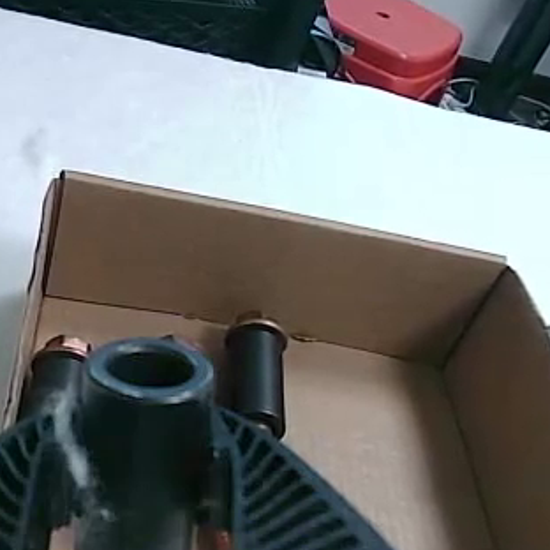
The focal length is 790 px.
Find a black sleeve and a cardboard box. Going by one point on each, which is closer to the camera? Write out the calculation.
Black sleeve: pixel (145, 401), depth ≈ 11.6 cm
Cardboard box: pixel (298, 270), depth ≈ 27.5 cm
Compare the depths: 11.6 < 27.5
Closer: black sleeve
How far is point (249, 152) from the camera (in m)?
0.39
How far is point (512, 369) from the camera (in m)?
0.26
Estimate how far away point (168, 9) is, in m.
0.68
